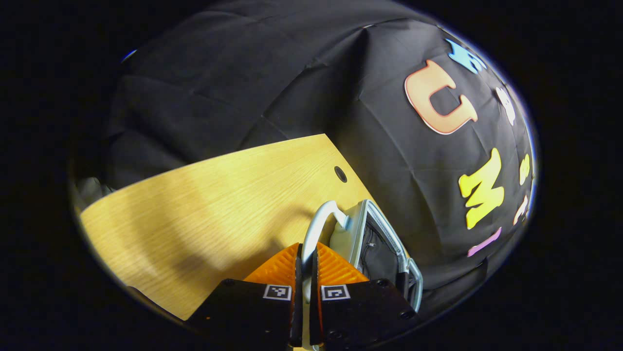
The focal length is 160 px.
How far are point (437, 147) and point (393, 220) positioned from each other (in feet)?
1.169

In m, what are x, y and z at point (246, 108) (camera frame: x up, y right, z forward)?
(0.280, -0.226, 0.465)

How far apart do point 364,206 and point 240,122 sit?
0.525 meters

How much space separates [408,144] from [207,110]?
69.1cm

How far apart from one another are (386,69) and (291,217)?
577 millimetres

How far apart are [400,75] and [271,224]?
0.606 metres

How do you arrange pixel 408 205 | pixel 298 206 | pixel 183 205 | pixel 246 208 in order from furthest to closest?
pixel 408 205 → pixel 298 206 → pixel 246 208 → pixel 183 205

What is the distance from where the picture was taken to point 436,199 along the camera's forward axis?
0.438 m

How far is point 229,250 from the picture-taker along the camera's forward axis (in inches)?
3.86

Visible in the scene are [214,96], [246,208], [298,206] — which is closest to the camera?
[246,208]

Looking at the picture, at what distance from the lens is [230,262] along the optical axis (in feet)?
0.301

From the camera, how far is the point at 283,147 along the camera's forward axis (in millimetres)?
251

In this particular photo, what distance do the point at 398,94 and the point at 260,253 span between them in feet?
1.899

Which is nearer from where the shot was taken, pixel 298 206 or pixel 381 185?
pixel 298 206

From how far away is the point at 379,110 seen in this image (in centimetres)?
42.6

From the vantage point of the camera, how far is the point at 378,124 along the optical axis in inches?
17.45

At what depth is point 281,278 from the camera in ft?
0.254

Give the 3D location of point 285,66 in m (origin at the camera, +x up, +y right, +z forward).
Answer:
(0.416, -0.081, 0.379)

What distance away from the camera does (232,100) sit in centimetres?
41.6

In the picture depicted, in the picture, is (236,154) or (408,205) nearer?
(236,154)

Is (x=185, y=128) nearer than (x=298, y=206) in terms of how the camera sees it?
No

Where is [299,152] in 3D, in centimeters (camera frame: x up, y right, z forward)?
(5.6, -2.0, 28.8)

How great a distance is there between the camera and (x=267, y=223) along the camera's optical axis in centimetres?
14.4
